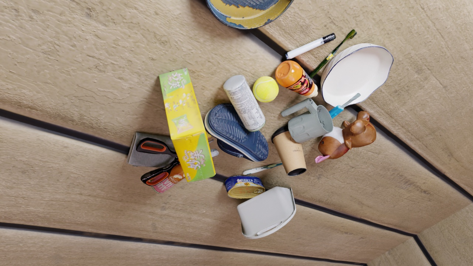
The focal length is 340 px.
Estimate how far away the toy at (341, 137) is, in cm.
107.8
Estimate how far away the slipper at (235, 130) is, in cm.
93.4
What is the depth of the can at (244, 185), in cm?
118.6
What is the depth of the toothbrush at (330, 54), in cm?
87.8
